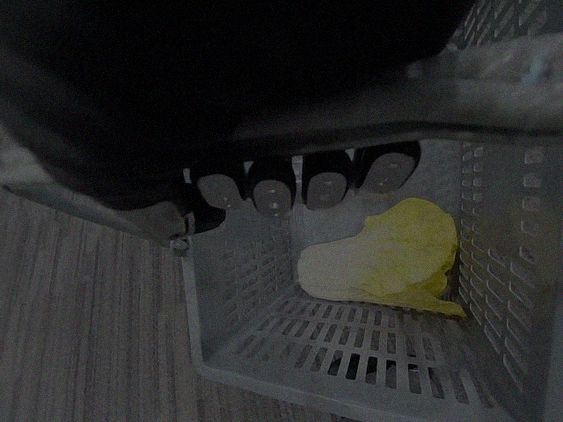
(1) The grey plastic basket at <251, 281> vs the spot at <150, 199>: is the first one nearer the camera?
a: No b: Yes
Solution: a
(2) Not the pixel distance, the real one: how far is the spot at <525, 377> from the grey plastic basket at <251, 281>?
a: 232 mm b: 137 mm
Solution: a
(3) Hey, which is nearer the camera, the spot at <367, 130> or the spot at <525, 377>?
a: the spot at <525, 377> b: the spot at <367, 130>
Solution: b
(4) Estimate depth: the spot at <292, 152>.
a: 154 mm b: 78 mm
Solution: b
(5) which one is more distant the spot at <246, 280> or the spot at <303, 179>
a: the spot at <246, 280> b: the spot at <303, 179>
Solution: a
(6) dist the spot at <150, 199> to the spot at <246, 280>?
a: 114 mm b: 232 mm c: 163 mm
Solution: b
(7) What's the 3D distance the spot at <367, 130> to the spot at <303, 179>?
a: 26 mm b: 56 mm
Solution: a
